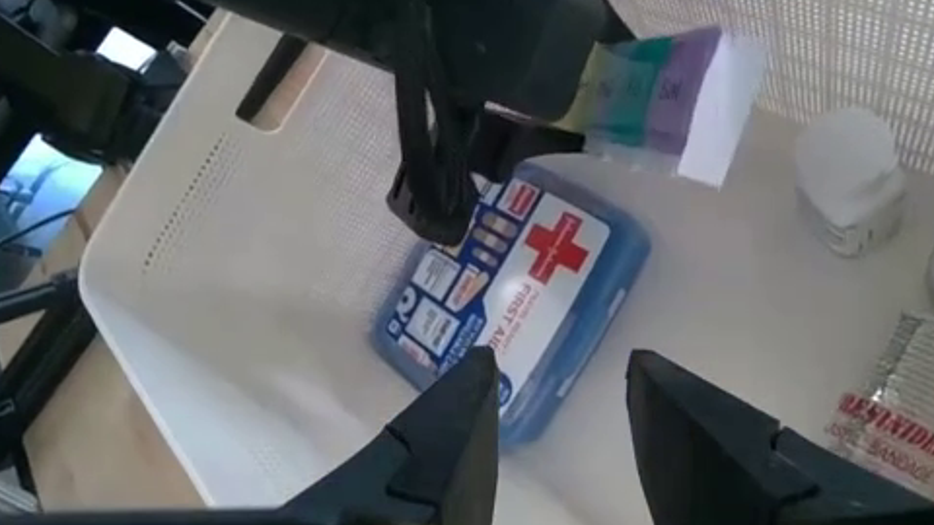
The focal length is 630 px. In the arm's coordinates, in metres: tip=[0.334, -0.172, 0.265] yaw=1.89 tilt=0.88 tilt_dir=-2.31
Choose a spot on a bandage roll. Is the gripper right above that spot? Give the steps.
Bandage roll: pixel (899, 407)
Spot straight below the gripper: (796, 466)
Error right in the picture ~ 0.050 m
Error up in the picture ~ 0.020 m
Picture right, in the arm's axes = (cos(yaw), sin(yaw)) = (cos(1.89), sin(1.89)) = (-0.314, 0.949)
Picture up, in the arm's axes = (-sin(yaw), cos(yaw)) = (-0.949, -0.314)
Move = error right * picture right + error up * picture up = 0.050 * (-0.314, 0.949) + 0.020 * (-0.949, -0.314) = (-0.035, 0.041) m
New position = tip + move = (0.334, -0.172) + (-0.035, 0.041) = (0.299, -0.131) m
Length of the move = sqrt((-0.035)**2 + 0.041**2) = 0.054 m
Lined up (within 0.02 m)? 0.054 >= 0.02, so no
